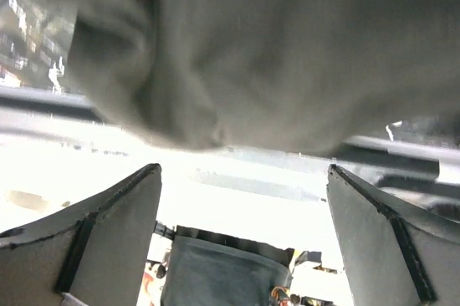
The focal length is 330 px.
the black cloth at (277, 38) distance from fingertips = 6.3 cm
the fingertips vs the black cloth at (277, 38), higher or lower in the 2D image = lower
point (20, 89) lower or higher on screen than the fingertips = higher
